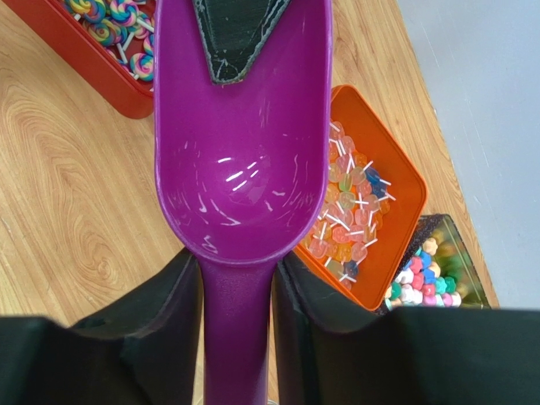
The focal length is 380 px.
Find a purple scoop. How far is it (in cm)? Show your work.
Position in the image: (244, 175)
Endpoints: (162, 209), (320, 209)
Size in the image = 320 - 162 = 158 px
Physical size ≈ 5.1 cm
Distance from the camera = focal length · physical size / size in the image = 380 · 5.1 / 158 = 12.3 cm
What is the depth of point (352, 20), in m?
0.503
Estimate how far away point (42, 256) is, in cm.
28.9
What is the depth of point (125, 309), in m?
0.082
